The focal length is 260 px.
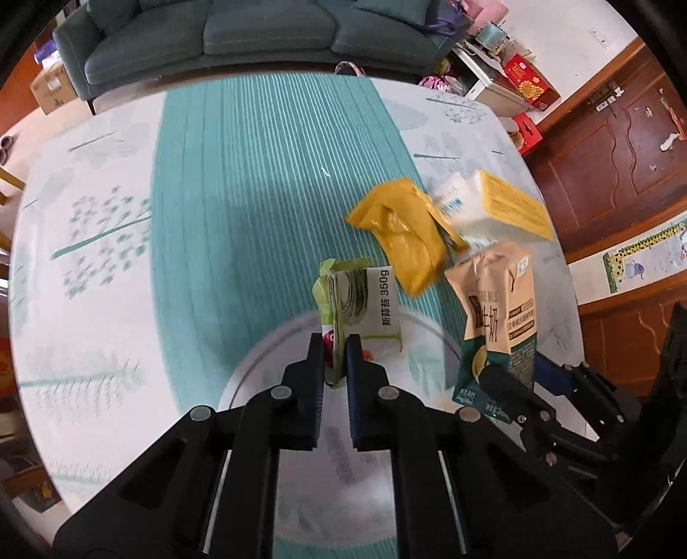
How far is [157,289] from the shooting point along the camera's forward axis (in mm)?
153

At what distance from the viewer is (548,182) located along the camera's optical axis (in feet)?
4.94

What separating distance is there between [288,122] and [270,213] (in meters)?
0.10

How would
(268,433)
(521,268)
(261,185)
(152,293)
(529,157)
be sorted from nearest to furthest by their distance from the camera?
(268,433) → (521,268) → (152,293) → (261,185) → (529,157)

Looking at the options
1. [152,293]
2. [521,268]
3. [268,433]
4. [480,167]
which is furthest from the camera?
[480,167]

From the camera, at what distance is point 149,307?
5.83 inches

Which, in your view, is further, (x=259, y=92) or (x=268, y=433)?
(x=259, y=92)

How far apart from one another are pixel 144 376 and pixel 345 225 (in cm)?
18.9

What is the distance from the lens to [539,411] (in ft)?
0.30

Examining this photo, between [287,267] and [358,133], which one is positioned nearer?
[287,267]

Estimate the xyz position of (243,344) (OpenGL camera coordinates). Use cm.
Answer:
(-6.1, -4.8, -16.1)

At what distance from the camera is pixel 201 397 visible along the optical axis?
0.466 feet

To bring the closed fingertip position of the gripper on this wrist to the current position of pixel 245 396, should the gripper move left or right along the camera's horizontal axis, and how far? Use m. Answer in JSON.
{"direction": "left", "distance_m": 0.059}

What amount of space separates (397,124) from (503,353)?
0.25 metres

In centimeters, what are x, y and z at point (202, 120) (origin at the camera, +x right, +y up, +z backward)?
(-12.8, 14.3, -19.7)

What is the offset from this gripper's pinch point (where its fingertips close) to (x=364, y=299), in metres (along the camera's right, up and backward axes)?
(0.015, 0.020, -0.012)

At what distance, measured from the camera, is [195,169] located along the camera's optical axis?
0.18m

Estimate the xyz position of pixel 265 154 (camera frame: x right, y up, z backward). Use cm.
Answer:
(-6.1, 9.9, -20.3)

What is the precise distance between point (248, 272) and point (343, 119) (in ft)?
0.59

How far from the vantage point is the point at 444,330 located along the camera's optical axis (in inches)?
7.91

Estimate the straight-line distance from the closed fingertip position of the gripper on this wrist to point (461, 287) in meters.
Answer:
0.08

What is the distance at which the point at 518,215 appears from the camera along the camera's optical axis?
0.19 metres

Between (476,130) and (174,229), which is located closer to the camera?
(174,229)

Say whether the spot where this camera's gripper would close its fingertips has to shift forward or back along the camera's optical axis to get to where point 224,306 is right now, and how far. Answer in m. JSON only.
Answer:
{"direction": "forward", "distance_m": 0.033}

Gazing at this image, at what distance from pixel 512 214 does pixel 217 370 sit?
0.842ft

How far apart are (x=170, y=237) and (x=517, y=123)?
83.69 inches

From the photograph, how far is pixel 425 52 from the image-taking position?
1.06 m
